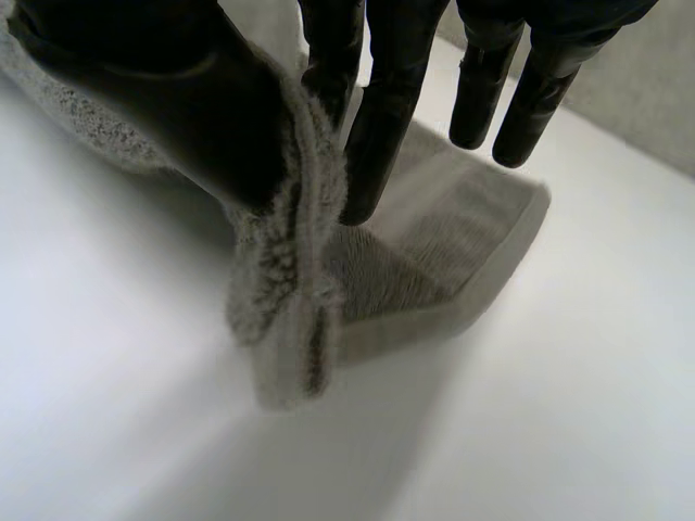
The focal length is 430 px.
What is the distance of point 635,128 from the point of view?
58.7 centimetres

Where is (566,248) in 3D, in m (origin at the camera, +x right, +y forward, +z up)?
(0.214, 0.410, 0.009)

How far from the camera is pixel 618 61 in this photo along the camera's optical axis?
57.0 centimetres

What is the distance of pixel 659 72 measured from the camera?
0.548m

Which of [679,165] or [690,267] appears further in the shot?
[679,165]

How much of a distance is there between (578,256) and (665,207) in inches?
7.47

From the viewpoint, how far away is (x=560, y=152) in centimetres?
52.7

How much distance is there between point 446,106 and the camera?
0.512 metres

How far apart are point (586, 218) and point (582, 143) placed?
0.552 ft

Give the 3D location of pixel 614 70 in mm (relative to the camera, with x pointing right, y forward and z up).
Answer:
(368, 577, 255)

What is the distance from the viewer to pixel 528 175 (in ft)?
1.547

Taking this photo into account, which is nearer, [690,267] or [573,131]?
[690,267]

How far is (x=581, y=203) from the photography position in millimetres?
462

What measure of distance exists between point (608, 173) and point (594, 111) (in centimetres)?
14.2

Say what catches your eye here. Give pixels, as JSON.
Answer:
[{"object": "table", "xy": [565, 391]}]

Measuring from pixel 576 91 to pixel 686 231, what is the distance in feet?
0.842

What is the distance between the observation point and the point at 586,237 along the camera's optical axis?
1.397ft
